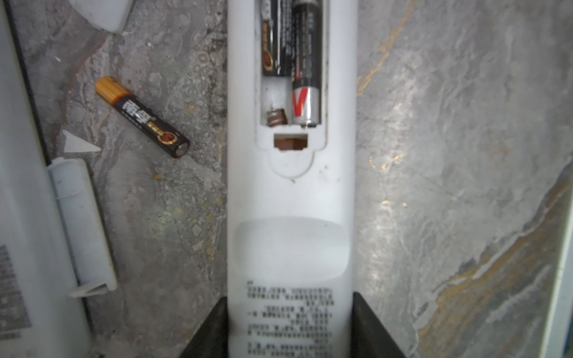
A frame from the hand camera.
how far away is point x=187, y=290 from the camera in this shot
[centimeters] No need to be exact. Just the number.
11

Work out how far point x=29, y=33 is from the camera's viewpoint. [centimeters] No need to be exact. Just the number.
10

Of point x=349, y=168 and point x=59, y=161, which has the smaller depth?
point x=349, y=168

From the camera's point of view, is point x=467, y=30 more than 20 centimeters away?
Nope.

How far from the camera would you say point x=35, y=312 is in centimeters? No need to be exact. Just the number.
9

